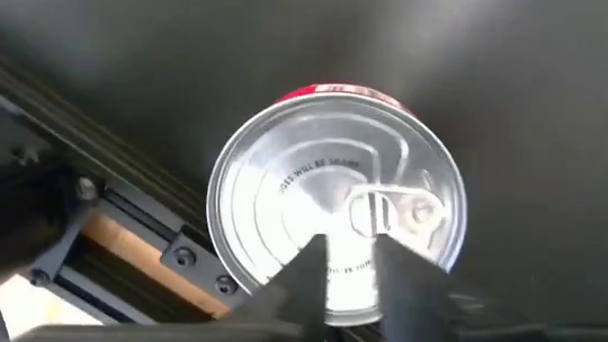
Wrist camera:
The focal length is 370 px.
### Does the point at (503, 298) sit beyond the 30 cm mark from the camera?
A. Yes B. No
B

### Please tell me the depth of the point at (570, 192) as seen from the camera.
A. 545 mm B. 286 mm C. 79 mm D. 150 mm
D

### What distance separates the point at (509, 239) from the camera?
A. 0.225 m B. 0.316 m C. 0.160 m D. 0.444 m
C

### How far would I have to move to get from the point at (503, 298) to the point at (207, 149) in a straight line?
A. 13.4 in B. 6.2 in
B

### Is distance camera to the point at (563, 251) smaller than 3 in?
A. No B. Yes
A

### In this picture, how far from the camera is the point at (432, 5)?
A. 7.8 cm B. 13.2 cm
B

